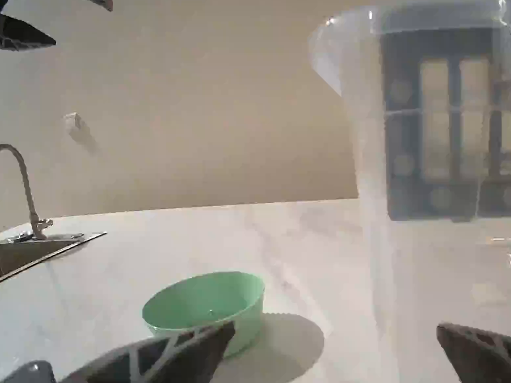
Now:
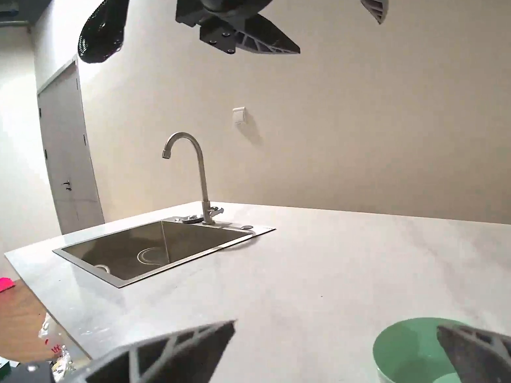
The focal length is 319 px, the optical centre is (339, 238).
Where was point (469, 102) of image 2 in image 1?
[296, 92]
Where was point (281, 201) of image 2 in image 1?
[124, 209]
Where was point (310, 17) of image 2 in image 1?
[138, 17]
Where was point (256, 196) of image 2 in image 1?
[97, 207]
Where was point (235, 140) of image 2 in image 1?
[69, 149]
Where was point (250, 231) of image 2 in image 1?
[79, 239]
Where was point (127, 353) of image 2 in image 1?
on the gripper
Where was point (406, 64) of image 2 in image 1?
[234, 58]
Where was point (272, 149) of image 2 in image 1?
[108, 154]
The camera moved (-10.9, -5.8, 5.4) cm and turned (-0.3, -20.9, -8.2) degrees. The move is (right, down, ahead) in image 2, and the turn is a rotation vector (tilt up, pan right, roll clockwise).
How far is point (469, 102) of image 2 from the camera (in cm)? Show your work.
In image 1: (296, 92)
Lens distortion: too large to triangulate
Depth by eye ≈ 103.9 cm
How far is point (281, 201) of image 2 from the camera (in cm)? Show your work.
In image 1: (124, 209)
Lens distortion: too large to triangulate
Depth by eye ≈ 155.9 cm
